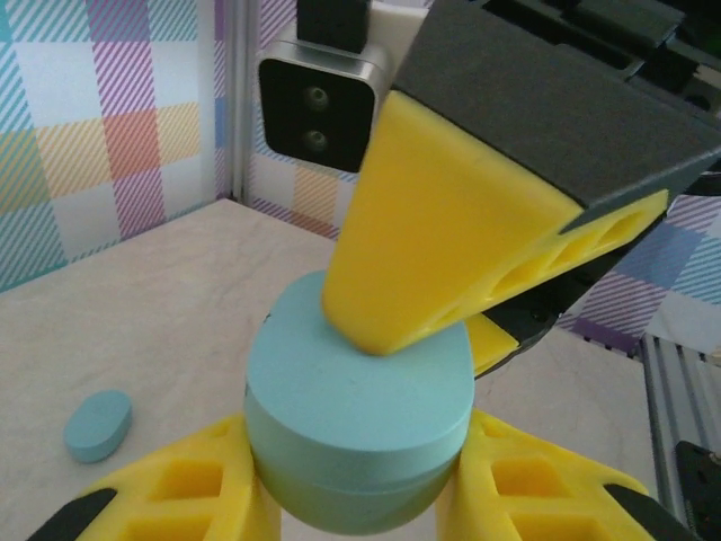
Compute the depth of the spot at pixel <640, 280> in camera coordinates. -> 62.1 centimetres
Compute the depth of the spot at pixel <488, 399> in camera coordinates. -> 48.3 centimetres
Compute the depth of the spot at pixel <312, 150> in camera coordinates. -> 15.6 centimetres
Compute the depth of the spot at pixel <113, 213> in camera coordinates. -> 63.3 centimetres
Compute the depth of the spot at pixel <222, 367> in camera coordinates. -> 46.1 centimetres
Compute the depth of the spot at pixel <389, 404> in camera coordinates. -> 6.6 centimetres
